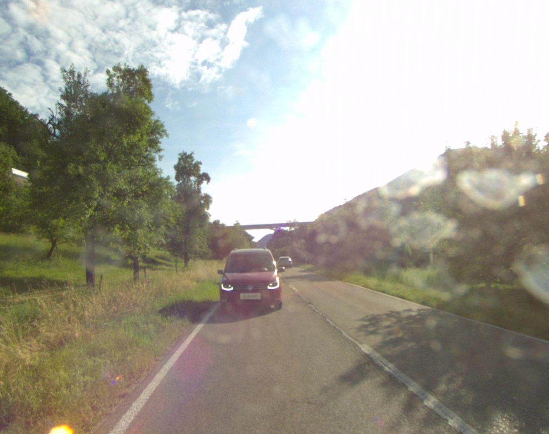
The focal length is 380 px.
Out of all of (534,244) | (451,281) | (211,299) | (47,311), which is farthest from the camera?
(451,281)

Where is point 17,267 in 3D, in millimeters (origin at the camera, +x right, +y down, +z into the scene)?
(-11514, 2223, 15845)

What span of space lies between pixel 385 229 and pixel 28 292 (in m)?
26.7

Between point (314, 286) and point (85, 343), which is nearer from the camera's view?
point (85, 343)

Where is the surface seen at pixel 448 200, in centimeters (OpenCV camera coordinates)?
(599, -49, 1384)

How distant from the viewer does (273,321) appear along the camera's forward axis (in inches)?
361

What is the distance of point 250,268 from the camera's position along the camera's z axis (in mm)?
12694

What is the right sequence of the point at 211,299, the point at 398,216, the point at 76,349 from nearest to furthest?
the point at 76,349, the point at 211,299, the point at 398,216

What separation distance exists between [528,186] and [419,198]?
3470mm

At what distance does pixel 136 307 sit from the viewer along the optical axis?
30.4ft

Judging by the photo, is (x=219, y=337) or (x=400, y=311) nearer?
(x=219, y=337)

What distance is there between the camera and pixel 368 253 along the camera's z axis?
33.9m

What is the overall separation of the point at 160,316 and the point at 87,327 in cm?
190

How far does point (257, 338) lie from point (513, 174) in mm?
8574

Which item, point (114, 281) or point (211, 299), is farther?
point (114, 281)

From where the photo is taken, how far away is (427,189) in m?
14.3

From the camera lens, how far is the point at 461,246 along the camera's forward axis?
40.1 ft

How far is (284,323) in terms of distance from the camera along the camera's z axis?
9.02 meters

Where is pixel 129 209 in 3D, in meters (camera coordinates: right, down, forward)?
(-5.71, -0.29, 14.42)

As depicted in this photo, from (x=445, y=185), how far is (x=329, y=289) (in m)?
6.36

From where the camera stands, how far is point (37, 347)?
20.9 ft

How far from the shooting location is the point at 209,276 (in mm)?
23356

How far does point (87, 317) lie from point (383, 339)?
636 cm
